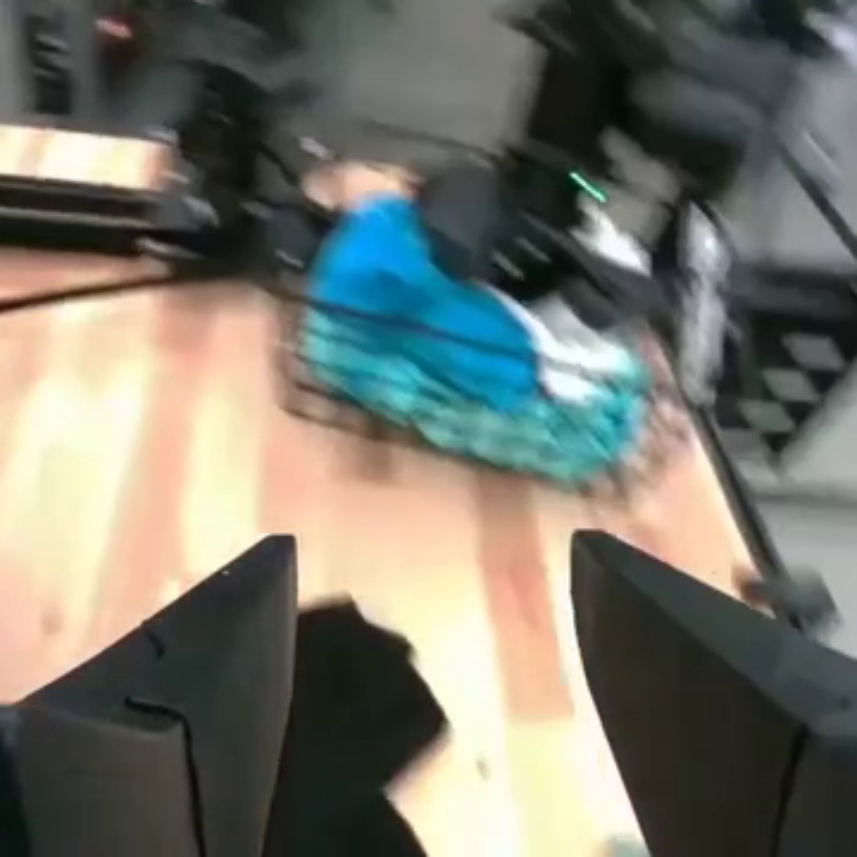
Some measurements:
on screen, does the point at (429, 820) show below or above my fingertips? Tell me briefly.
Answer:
The point at (429, 820) appears below the fingertips in the picture.
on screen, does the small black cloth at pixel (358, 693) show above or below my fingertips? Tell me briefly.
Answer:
The small black cloth at pixel (358, 693) appears below the fingertips in the camera image.
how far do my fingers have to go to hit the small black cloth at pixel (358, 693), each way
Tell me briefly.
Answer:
0.019 metres to the left, 0.204 metres down and 0.230 metres forward, gripper frame.
